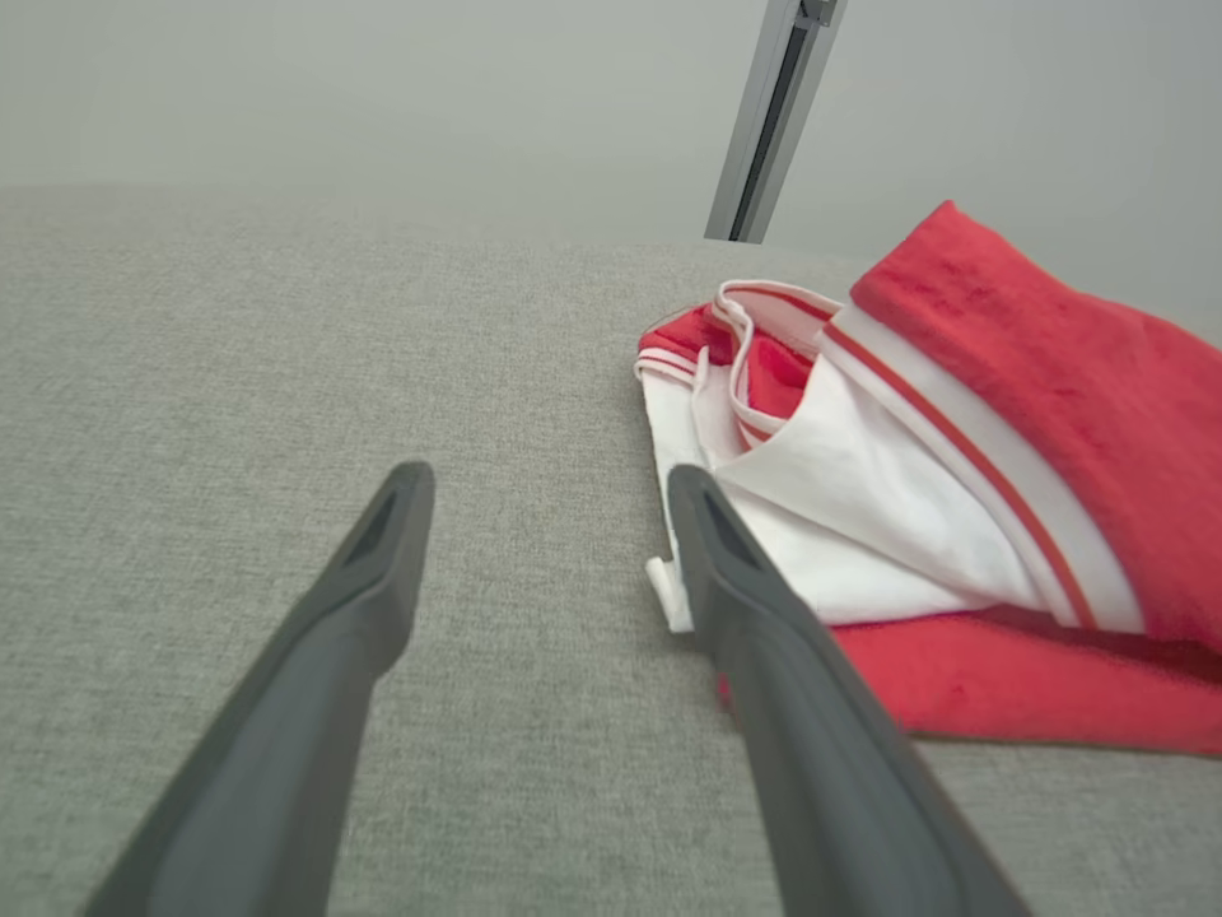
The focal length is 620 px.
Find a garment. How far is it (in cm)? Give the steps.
Pixel: (1067, 517)
Edge pixels: (997, 737), (1036, 267)
Size in the image = sqrt((1036 - 997)**2 + (737 - 267)**2) = 472 px
Real size ~ 11.9 cm
Distance from the camera = focal length * real size / size in the image = 620 * 11.9 / 472 = 15.6 cm
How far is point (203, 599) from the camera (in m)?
0.152
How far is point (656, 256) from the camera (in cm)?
34.6
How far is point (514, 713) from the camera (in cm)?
14.0
